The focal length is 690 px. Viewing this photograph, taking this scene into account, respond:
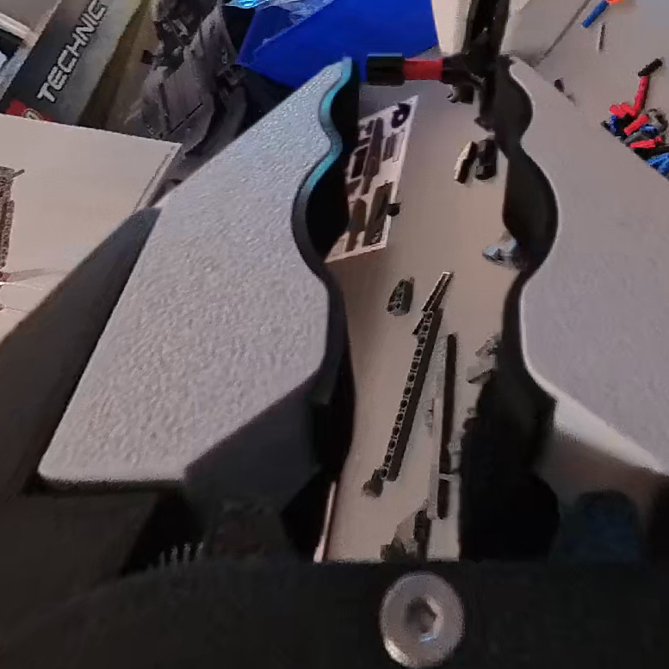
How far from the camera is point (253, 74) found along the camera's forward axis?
2.338ft

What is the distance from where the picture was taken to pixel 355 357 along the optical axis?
522mm

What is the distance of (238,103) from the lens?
0.70 m

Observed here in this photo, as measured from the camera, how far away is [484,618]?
5.6 cm

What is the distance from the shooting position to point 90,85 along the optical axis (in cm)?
60.3

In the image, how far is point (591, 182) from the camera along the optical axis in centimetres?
9.1

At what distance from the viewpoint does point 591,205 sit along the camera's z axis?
0.09 meters

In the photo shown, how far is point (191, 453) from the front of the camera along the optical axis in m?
0.07

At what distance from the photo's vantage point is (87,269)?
90 mm
